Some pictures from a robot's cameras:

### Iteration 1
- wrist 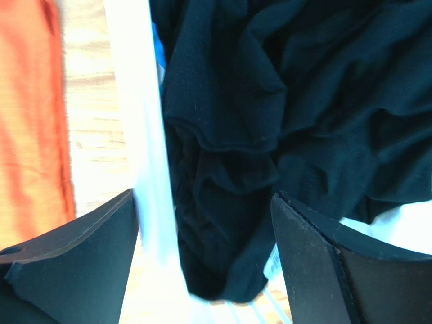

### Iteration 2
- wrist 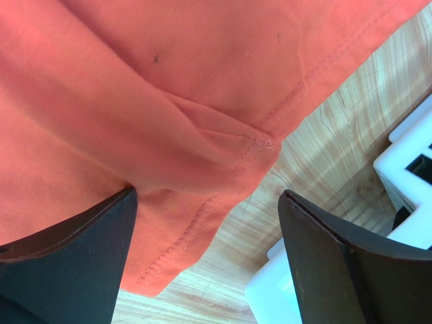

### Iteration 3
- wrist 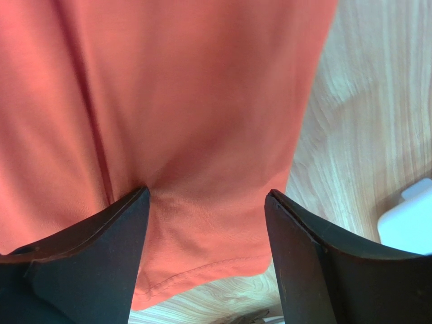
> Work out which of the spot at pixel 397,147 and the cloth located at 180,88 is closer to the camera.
The cloth located at 180,88 is nearer the lens.
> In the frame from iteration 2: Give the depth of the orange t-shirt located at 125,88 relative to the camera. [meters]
Roughly 0.116 m from the viewpoint.
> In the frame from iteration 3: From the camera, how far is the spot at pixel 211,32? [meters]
Approximately 0.111 m.
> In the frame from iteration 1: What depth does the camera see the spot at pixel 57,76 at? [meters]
Roughly 0.245 m from the viewpoint.
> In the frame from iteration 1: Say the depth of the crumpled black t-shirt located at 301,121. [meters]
0.149 m or so.
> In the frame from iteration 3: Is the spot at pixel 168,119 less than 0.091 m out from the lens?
No.
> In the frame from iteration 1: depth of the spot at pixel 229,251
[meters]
0.168 m or so.
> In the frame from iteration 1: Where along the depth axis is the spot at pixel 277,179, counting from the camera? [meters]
That's 0.160 m.
